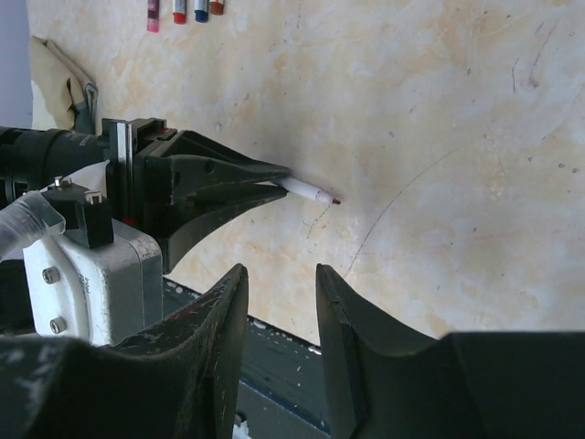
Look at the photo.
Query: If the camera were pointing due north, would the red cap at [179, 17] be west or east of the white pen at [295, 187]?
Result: west
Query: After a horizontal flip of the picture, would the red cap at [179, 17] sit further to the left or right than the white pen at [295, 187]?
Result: right
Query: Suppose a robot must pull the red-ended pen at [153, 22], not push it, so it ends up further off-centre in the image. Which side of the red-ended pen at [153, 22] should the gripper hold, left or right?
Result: left
